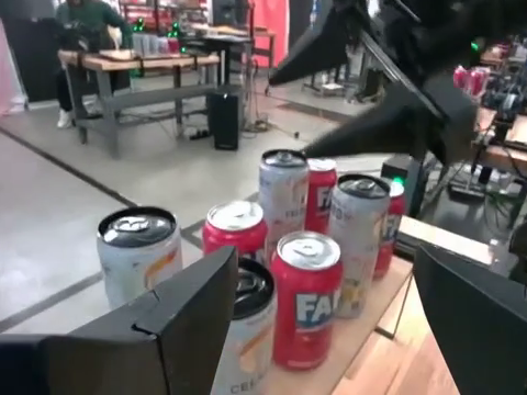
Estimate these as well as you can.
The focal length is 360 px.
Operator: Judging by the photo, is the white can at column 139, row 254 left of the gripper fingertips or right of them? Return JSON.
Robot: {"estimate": "left"}
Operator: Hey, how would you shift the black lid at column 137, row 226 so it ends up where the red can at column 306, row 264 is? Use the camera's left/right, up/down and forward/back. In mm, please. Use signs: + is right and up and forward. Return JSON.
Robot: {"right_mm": 124, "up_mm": -33, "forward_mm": 31}
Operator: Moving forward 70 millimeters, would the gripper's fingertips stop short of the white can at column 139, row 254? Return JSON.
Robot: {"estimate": true}
